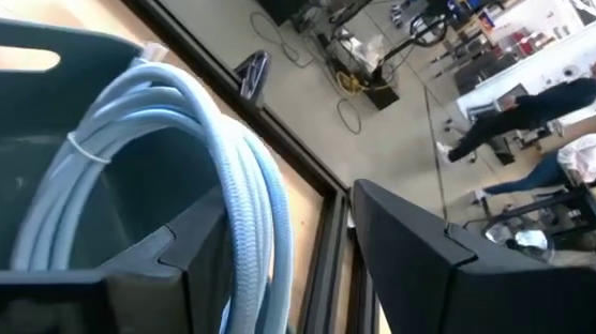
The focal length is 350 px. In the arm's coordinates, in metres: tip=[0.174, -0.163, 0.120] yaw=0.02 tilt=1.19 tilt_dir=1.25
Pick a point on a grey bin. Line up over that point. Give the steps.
Grey bin: at (4, 112)
Where the gripper would land: (127, 298)
Offset right in the image ≈ -0.093 m
Offset up in the image ≈ 0.065 m
Image right, in the arm's axes = (cos(yaw), sin(yaw)) = (cos(0.02), sin(0.02)) = (1.000, 0.020)
Image up, in the arm's axes = (-sin(yaw), cos(yaw)) = (-0.020, 1.000)
Move = offset right * image right + offset up * image up = -0.093 * (1.000, 0.020) + 0.065 * (-0.020, 1.000) = (-0.094, 0.063) m
New position = tip + move = (0.174, -0.163) + (-0.094, 0.063) = (0.080, -0.100) m
Length of the move = sqrt((-0.094)^2 + 0.063^2) = 0.113 m
Lined up already (within 0.02 m)? 0.113 >= 0.02, so no
